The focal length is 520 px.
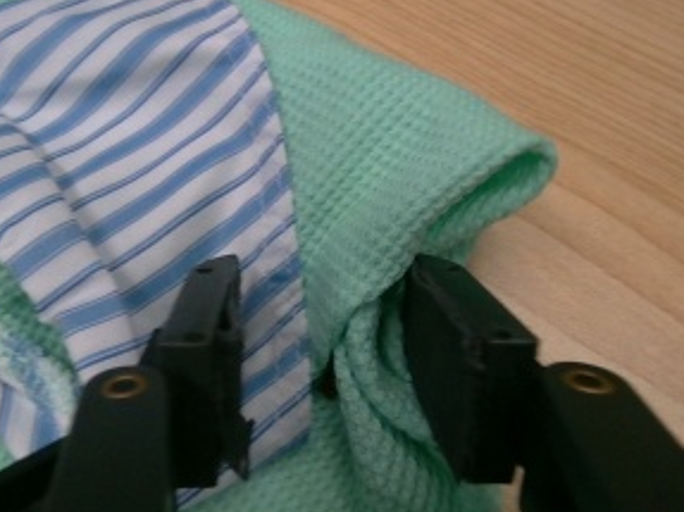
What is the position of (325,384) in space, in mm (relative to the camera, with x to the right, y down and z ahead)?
(-3, 24, 95)

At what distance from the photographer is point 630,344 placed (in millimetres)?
117

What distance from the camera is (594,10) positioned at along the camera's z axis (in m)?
0.16

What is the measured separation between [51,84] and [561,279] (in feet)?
0.39

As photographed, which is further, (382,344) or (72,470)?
(382,344)

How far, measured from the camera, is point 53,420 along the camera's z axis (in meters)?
0.08

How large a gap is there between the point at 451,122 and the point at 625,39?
91 mm

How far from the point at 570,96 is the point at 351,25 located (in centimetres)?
6.2

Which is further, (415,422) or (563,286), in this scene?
(563,286)

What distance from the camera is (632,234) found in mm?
128

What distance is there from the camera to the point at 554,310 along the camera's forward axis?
11.8 centimetres

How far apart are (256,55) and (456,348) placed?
0.270ft

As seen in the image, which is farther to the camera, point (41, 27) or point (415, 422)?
point (41, 27)

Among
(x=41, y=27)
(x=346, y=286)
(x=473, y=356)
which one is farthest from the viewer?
(x=41, y=27)

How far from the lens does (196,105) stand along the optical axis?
0.354 feet

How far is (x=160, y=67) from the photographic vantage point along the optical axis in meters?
0.11

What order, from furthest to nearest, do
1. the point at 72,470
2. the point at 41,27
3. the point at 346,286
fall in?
the point at 41,27 > the point at 346,286 > the point at 72,470

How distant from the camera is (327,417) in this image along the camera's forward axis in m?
0.10

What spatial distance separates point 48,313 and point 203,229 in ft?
0.10

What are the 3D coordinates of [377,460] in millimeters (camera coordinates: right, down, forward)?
(6, 34, 86)

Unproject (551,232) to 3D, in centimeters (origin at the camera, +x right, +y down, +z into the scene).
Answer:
(4.8, -0.5, 12.6)

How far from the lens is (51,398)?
0.08 metres

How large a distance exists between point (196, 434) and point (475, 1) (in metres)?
0.15
